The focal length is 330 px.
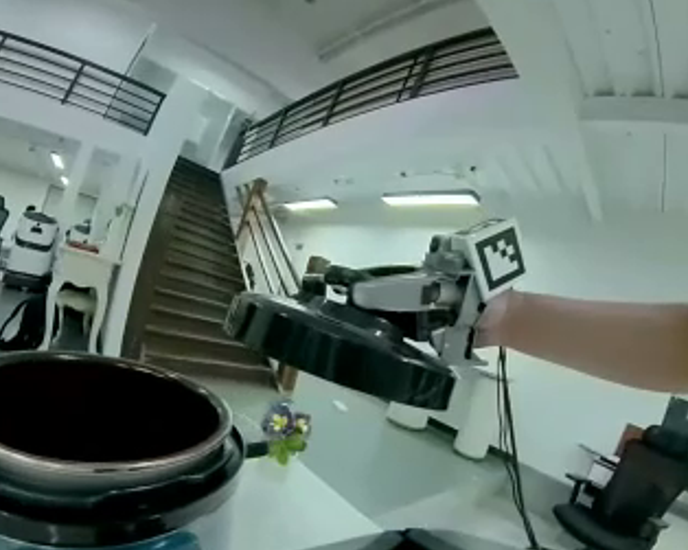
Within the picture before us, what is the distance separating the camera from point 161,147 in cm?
247.0

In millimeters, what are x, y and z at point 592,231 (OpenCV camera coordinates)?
(2239, -534, 2639)

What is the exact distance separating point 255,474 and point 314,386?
9.700 feet

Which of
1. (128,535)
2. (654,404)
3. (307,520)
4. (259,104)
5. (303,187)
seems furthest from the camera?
(259,104)

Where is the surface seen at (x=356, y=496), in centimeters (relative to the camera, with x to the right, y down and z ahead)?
(3.4, 107.1, 137.7)

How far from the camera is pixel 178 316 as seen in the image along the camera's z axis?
3.011 metres

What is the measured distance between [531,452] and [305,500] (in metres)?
2.698

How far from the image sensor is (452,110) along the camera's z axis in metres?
2.656

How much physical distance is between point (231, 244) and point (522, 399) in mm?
4029

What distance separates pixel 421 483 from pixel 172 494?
1.961 meters

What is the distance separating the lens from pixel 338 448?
1957 mm

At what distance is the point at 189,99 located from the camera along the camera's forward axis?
2.701 meters

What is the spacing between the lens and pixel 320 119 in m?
4.363

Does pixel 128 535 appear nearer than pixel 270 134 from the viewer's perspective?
Yes

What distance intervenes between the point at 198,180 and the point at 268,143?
49.21 inches

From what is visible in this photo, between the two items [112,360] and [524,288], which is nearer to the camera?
[112,360]

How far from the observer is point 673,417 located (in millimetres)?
1548

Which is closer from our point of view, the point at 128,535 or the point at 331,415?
the point at 128,535

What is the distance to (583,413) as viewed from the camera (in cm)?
212.6

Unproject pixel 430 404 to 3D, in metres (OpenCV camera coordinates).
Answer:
(0.068, 0.101, 0.242)

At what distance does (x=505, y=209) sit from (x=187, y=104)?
3103mm

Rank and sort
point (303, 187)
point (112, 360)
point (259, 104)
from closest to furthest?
1. point (112, 360)
2. point (303, 187)
3. point (259, 104)

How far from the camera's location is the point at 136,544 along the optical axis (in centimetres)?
12.7
